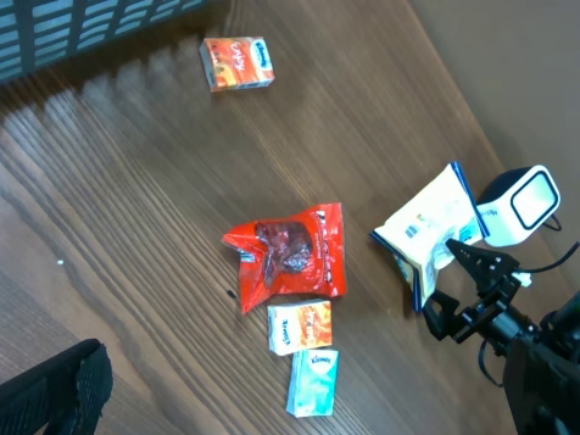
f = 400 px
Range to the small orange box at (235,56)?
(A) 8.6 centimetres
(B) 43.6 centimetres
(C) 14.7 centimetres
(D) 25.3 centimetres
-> (B) 43.6 centimetres
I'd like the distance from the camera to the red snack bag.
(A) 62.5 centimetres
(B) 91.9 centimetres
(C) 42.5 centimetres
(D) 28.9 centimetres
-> (C) 42.5 centimetres
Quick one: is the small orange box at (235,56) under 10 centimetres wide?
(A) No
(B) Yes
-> (B) Yes
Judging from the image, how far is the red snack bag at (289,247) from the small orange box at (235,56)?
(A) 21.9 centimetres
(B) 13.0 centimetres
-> (A) 21.9 centimetres
